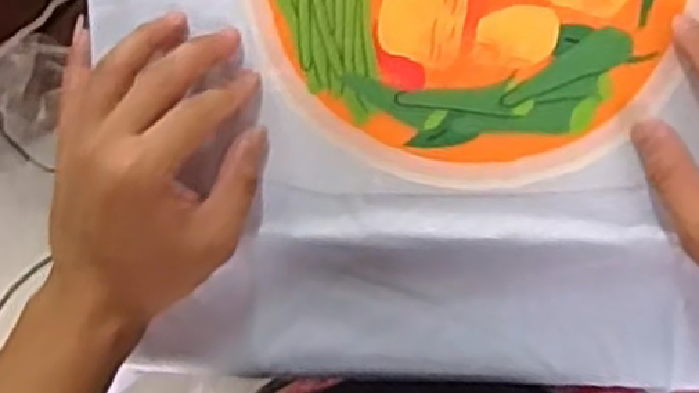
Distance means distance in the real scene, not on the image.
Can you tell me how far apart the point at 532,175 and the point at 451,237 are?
0.050 metres

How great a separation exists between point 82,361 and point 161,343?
63 mm

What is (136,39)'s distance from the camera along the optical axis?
484 millimetres

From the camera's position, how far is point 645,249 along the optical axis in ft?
1.609

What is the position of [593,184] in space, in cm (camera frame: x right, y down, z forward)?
(11.7, -0.6, 48.7)

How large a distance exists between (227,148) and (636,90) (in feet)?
0.665

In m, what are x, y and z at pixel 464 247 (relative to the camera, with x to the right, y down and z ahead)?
(0.055, 0.024, 0.485)

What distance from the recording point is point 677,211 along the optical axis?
46.3 centimetres

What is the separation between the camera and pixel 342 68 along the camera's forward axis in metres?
0.499

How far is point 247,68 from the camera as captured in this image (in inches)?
19.73

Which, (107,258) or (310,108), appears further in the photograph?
(310,108)

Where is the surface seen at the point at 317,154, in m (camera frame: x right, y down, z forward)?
(-0.017, -0.022, 0.498)

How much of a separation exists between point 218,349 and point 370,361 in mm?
79

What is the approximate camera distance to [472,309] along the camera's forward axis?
495mm

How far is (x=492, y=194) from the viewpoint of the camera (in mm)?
488

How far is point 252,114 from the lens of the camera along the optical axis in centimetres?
50.2

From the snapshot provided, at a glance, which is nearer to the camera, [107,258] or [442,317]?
[107,258]

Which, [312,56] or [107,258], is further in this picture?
[312,56]

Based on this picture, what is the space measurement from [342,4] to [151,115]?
0.381 feet

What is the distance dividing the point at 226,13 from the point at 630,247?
0.232 m

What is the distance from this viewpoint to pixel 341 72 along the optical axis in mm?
499
